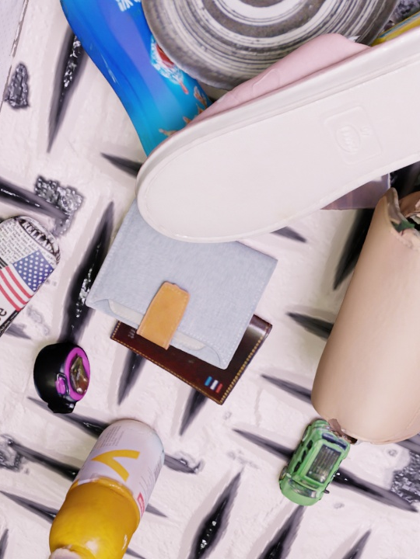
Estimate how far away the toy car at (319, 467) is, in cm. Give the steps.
Opposite edges: (331, 426), (289, 499)
Physical size ≈ 7.7 cm
Apparent size = √((331 - 289)² + (499 - 426)²) = 84 px
Focal length ≈ 710 px
Distance from the camera = focal length × physical size / apparent size = 710 × 7.7 / 84 = 65.1 cm
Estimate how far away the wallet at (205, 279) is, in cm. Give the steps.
Opposite edges: (109, 248), (253, 316)
Physical size ≈ 13.0 cm
Apparent size = √((253 - 109)² + (316 - 248)²) = 159 px
Distance from the camera = focal length × physical size / apparent size = 710 × 13.0 / 159 = 58.1 cm
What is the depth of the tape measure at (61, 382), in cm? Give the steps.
Opposite edges: (61, 342), (61, 414)
Physical size ≈ 6.6 cm
Apparent size = 414 - 342 = 72 px
Distance from the camera = focal length × physical size / apparent size = 710 × 6.6 / 72 = 65.1 cm
